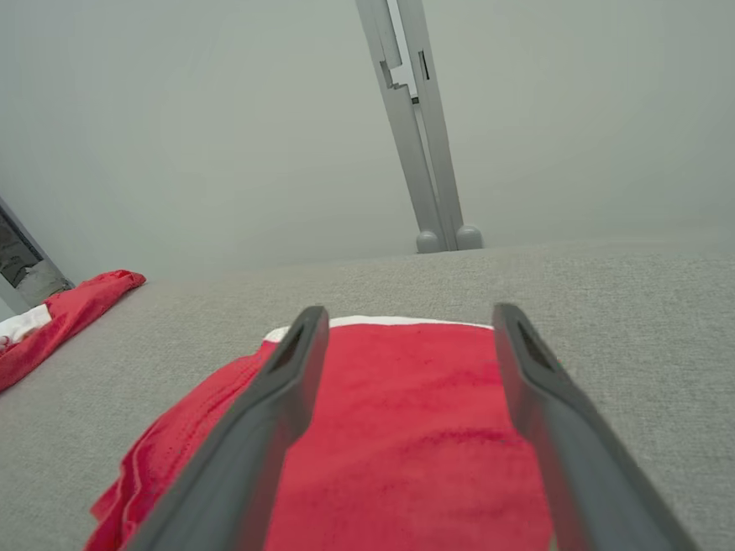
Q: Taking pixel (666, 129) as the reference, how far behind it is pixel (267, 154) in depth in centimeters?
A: 21.0
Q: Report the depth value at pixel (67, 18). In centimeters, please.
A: 67.4
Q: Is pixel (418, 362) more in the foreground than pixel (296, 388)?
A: No
